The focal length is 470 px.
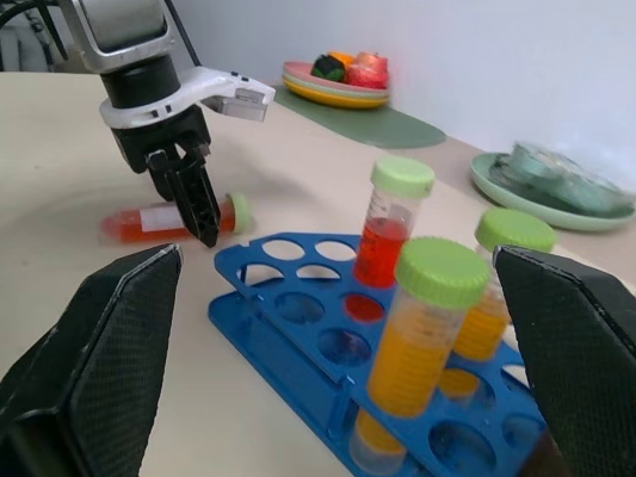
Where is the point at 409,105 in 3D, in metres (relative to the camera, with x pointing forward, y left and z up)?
(0.840, -0.162, 0.236)

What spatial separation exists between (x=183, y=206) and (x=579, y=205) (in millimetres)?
444

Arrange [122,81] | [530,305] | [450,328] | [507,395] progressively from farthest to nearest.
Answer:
[122,81]
[507,395]
[450,328]
[530,305]

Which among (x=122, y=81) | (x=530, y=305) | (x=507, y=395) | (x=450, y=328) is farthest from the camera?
(x=122, y=81)

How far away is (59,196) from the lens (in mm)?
399

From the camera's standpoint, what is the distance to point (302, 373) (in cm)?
24.4

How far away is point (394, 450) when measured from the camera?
0.725 feet

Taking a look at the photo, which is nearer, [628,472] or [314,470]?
[628,472]

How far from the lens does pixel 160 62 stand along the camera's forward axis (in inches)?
11.47

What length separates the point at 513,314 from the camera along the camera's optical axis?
9.5 centimetres

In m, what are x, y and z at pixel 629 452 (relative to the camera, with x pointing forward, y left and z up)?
(0.064, -0.041, -0.029)

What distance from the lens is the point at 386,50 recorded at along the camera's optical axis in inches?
33.47

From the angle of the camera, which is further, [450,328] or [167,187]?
[167,187]

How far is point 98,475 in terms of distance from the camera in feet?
0.199

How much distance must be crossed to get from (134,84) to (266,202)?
19.0cm

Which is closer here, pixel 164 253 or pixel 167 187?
pixel 164 253

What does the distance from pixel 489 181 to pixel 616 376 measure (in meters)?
0.566

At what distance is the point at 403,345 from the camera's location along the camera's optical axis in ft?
0.635

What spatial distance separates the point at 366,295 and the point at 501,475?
0.390 ft

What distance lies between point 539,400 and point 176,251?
75 millimetres

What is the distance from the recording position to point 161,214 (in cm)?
35.3

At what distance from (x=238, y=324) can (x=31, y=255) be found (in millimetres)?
161

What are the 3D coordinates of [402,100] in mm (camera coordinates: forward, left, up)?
(848, -151, 247)
